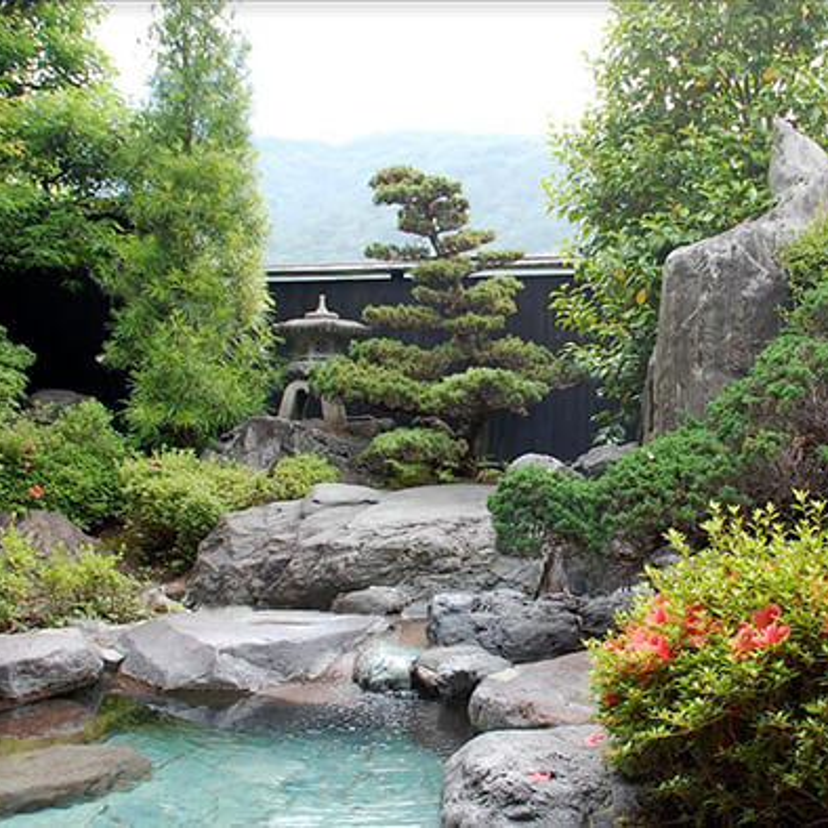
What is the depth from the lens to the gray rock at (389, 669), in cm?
483.2
